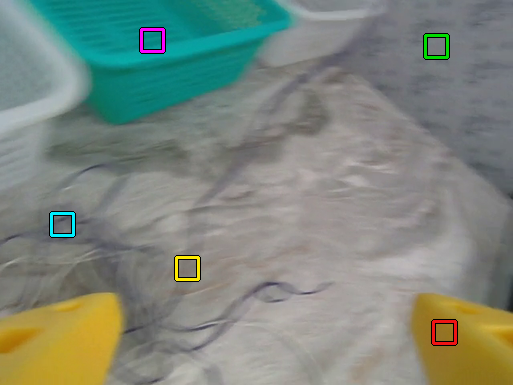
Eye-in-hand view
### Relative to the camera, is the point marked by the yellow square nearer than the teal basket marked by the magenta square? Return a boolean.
True

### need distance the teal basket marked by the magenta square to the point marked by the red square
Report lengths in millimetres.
456 millimeters

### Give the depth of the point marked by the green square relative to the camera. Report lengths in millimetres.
527 millimeters

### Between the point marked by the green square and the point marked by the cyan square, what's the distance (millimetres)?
600 millimeters

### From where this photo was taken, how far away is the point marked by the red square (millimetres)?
77 millimeters

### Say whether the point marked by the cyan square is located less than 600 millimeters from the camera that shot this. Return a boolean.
True

